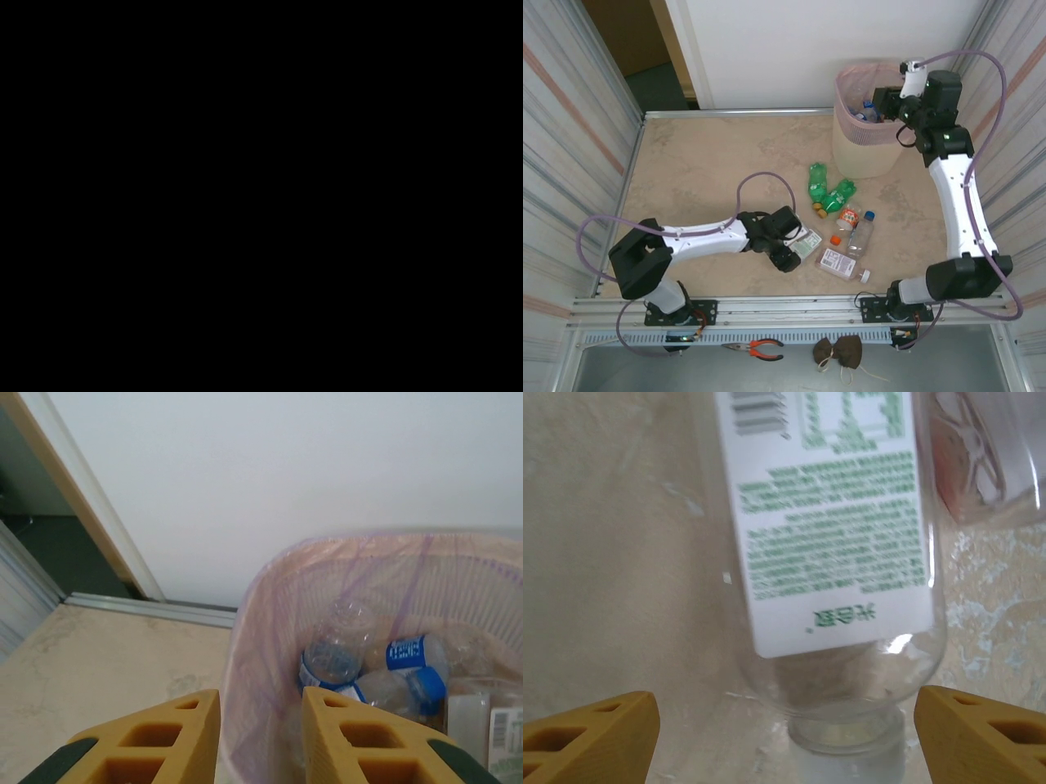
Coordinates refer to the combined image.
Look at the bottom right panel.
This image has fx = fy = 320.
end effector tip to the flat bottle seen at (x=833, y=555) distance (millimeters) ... 45
